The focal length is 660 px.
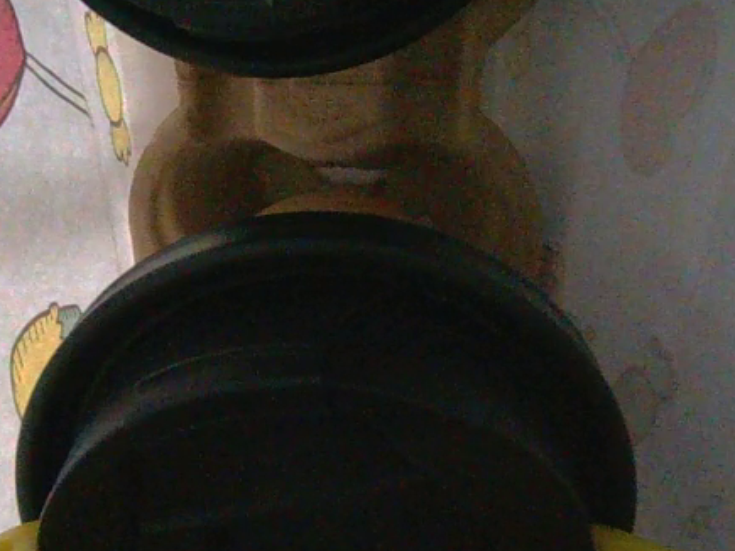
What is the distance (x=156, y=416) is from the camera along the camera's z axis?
2.60 inches

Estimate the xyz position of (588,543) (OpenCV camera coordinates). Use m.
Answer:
(0.025, 0.030, 0.074)

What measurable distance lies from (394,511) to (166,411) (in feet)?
0.089

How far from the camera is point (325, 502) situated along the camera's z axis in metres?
0.071

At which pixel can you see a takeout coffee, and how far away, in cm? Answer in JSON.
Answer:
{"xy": [321, 487], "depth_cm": 7.0}

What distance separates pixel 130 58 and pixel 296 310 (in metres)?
0.147

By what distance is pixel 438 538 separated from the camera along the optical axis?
7.3 cm

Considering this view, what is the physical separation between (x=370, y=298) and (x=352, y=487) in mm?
22

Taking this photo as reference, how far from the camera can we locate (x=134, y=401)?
69mm

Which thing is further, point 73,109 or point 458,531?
point 73,109

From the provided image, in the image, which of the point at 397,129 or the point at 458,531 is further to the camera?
the point at 397,129

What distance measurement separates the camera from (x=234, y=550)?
7.3 cm

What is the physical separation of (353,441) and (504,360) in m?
0.024

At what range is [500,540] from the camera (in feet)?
0.239

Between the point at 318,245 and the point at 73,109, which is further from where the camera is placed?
the point at 73,109

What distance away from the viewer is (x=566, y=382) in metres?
0.084

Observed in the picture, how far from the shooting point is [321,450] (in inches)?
2.70

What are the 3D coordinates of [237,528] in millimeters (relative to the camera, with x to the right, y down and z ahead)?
(-15, 29, 72)
